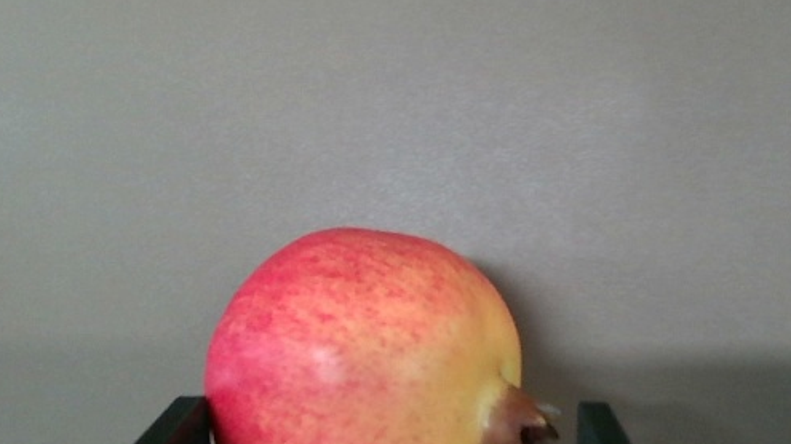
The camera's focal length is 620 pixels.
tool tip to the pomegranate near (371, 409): 38 millimeters
